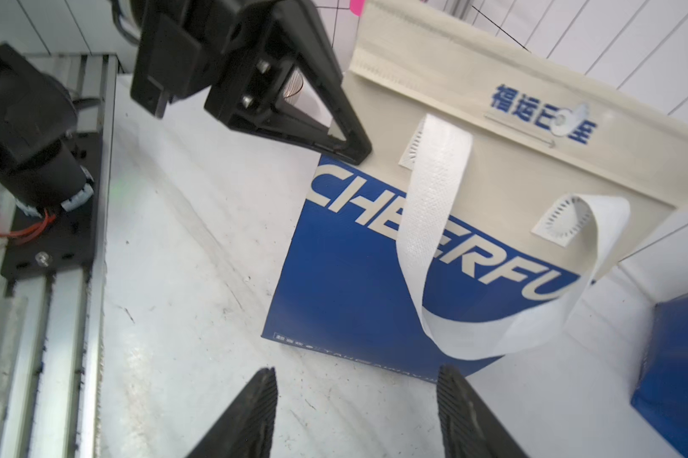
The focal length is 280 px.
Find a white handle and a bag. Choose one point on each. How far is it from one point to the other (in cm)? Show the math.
White handle: pixel (418, 240), depth ≈ 16.2 cm
Bag: pixel (541, 172), depth ≈ 15.3 cm
Offset in the image plane ≈ 7.4 cm
Depth offset = 16.2 − 15.3 = 0.9 cm
Total distance = √(offset in the image plane² + depth offset²) = √(7.4² + 0.9²) = 7.5 cm
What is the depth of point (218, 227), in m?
0.360
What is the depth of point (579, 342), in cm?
37.6
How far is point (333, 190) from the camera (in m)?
0.181
